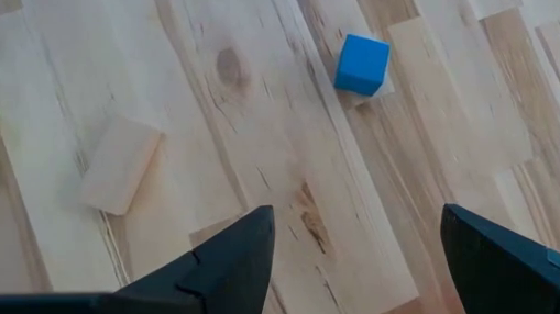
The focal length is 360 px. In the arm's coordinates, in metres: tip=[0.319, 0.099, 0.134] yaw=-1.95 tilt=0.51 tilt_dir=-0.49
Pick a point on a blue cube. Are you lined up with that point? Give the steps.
Blue cube: pixel (361, 64)
Where the gripper would land: (330, 216)
Offset right in the picture ≈ 0.019 m
Offset up in the picture ≈ 0.101 m
Picture right, in the arm's axes = (cos(yaw), sin(yaw)) = (cos(-1.95), sin(-1.95)) = (-0.370, -0.929)
Picture up, in the arm's axes = (-sin(yaw), cos(yaw)) = (0.929, -0.370)
Move = offset right · picture right + offset up · picture up = 0.019 · (-0.370, -0.929) + 0.101 · (0.929, -0.370) = (0.087, -0.055) m
New position = tip + move = (0.319, 0.099) + (0.087, -0.055) = (0.406, 0.044) m
Distance to move = √(0.087² + (-0.055)²) = 0.103 m
Lined up (within 0.02 m)? 0.103 ≥ 0.02, so no
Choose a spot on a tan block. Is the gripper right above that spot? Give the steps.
Tan block: pixel (118, 164)
Where the gripper would land: (330, 216)
Offset right in the picture ≈ -0.139 m
Offset up in the picture ≈ 0.032 m
Picture right, in the arm's axes = (cos(yaw), sin(yaw)) = (cos(-1.95), sin(-1.95)) = (-0.370, -0.929)
Picture up, in the arm's axes = (-sin(yaw), cos(yaw)) = (0.929, -0.370)
Move = offset right · picture right + offset up · picture up = -0.139 · (-0.370, -0.929) + 0.032 · (0.929, -0.370) = (0.081, 0.117) m
New position = tip + move = (0.319, 0.099) + (0.081, 0.117) = (0.400, 0.216) m
Distance to move = √(0.081² + 0.117²) = 0.142 m
Lined up (within 0.02 m)? 0.142 ≥ 0.02, so no
